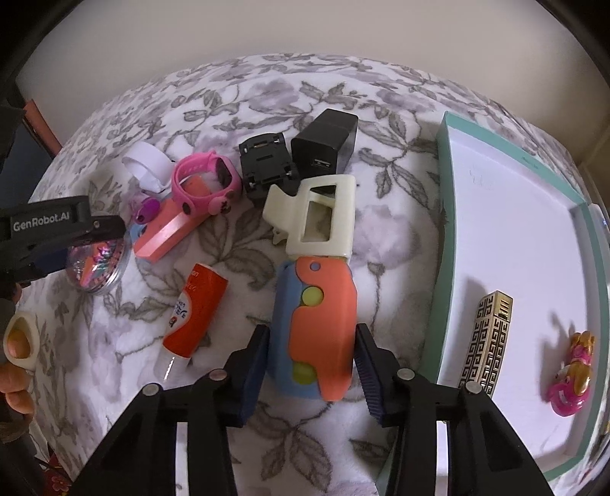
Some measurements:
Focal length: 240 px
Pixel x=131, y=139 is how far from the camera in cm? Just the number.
22.0
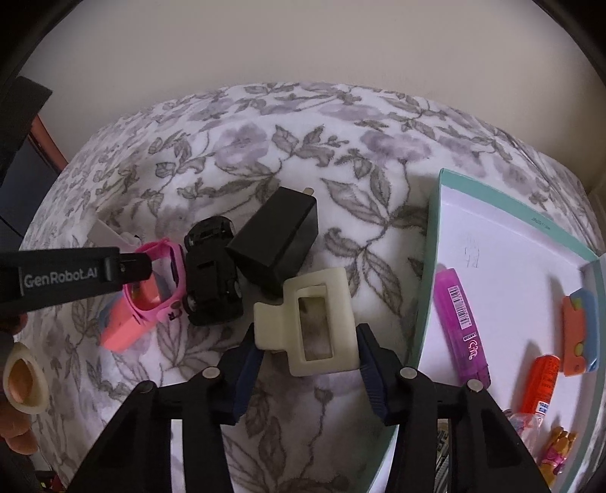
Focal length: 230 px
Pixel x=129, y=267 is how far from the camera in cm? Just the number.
10.4
